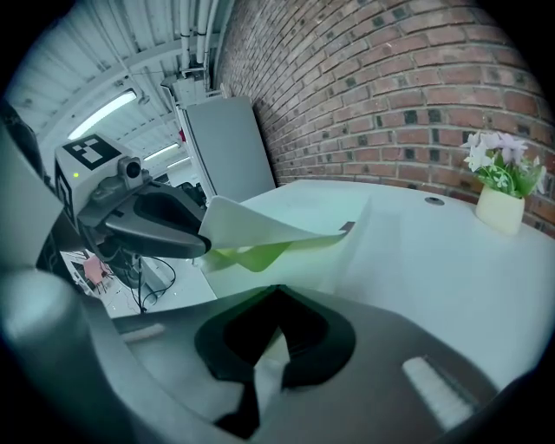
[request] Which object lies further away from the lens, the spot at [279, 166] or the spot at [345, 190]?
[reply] The spot at [279, 166]
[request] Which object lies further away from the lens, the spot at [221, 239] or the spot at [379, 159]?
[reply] The spot at [379, 159]
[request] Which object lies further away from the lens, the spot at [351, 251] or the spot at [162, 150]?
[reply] The spot at [162, 150]
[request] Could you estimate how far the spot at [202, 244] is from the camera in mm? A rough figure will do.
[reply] ~111mm
